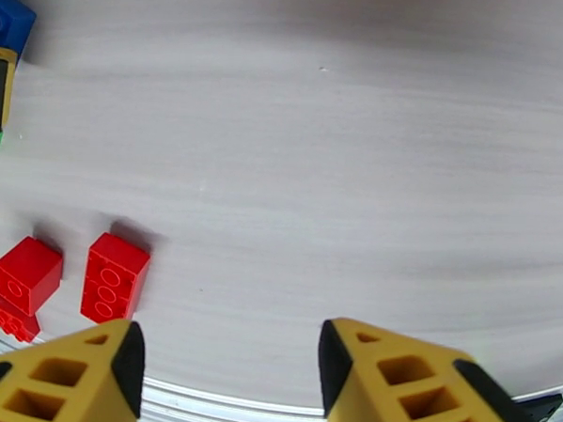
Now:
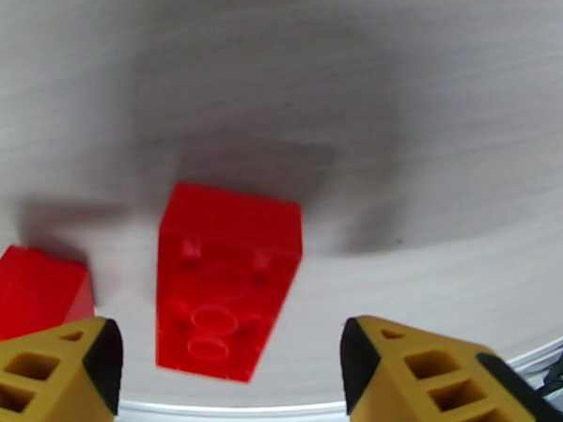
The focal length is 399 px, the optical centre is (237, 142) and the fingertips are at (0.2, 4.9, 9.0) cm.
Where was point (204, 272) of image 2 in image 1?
[105, 273]
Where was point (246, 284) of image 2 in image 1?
[118, 280]
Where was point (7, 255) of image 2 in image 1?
[25, 240]
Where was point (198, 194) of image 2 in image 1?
[111, 239]
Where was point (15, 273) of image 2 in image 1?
[27, 251]
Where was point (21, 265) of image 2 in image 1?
[31, 247]
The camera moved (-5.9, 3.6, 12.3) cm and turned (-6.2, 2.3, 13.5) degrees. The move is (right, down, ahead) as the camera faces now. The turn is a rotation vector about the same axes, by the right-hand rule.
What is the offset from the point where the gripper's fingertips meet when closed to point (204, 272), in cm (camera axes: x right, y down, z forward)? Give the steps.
Match in image 1: (105, 273)
Lens distortion: too large to triangulate
Estimated depth ≈ 8.6 cm
Right of the camera = (x - centre x) · depth / focal length = (204 - 237) · 8.6 / 399 = -0.7 cm
Down from the camera = (y - centre y) · depth / focal length = (272 - 142) · 8.6 / 399 = 2.8 cm
Offset = (right, down, depth) - fingertips = (-0.7, 2.8, 8.6) - (0.2, 4.9, 9.0) = (-0.9, -2.1, -0.4) cm
If I closed now, would that point be between the fingertips? no
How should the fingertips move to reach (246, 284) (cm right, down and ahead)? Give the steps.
Match in image 1: (118, 280)
Lens distortion: too large to triangulate
Estimated depth ≈ 8.7 cm
Right of the camera = (x - centre x) · depth / focal length = (246 - 237) · 8.7 / 399 = 0.2 cm
Down from the camera = (y - centre y) · depth / focal length = (284 - 142) · 8.7 / 399 = 3.1 cm
Offset = (right, down, depth) - fingertips = (0.2, 3.1, 8.7) - (0.2, 4.9, 9.0) = (0.0, -1.8, -0.3) cm
If I closed now, would that point be between the fingertips? maybe
